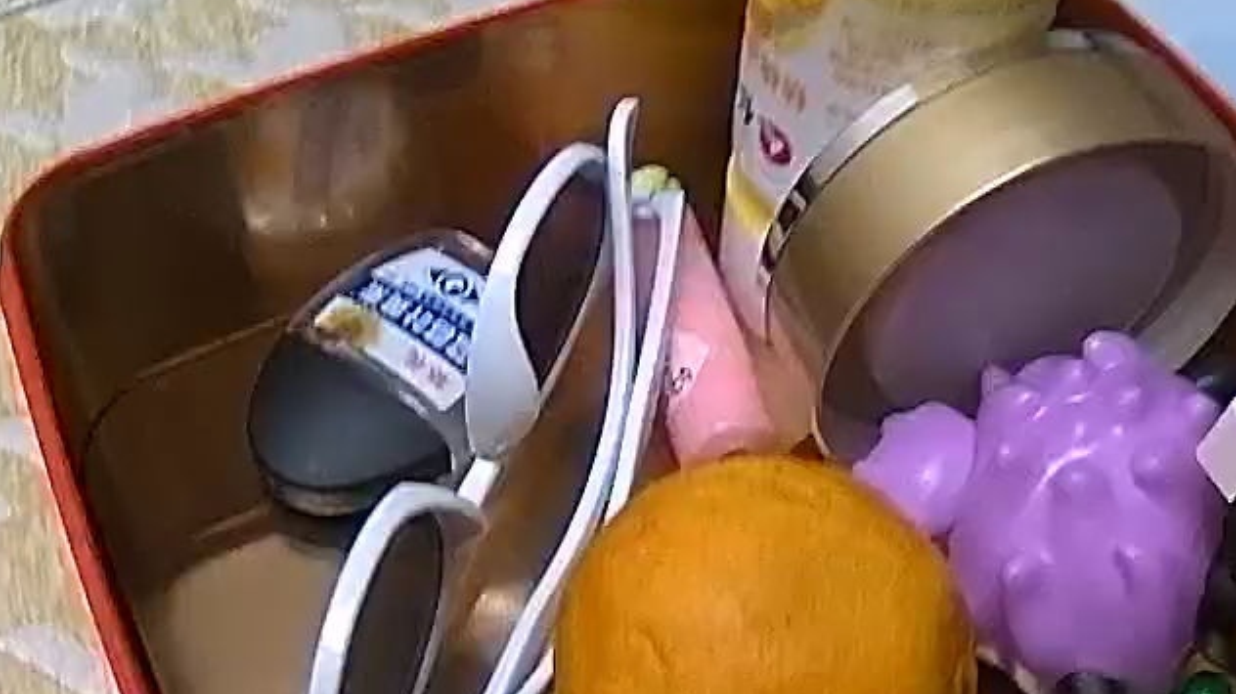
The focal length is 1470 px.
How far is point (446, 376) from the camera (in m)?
0.23
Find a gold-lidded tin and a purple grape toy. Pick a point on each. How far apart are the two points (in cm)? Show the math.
Gold-lidded tin: at (1023, 204), depth ≈ 19.0 cm
Purple grape toy: at (1078, 520), depth ≈ 19.1 cm
Gap in the image plane ≈ 4.3 cm
Depth gap = 19.1 - 19.0 = 0.1 cm
Distance = √(gap in the image plane² + depth gap²) = √(4.3² + 0.1²) = 4.3 cm
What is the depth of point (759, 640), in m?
0.17
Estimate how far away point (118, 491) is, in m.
0.22
